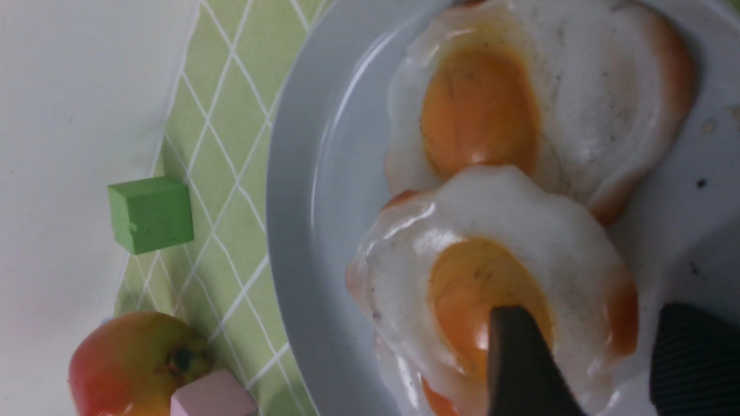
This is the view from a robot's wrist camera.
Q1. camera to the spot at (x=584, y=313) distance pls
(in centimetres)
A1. 11.8

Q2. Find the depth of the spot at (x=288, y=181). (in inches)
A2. 8.1

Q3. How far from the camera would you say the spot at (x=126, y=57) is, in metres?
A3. 0.276

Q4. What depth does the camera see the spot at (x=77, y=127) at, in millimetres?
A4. 302

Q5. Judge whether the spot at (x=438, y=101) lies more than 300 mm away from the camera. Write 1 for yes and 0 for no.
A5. 0

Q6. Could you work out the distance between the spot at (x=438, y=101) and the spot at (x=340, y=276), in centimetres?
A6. 9.3

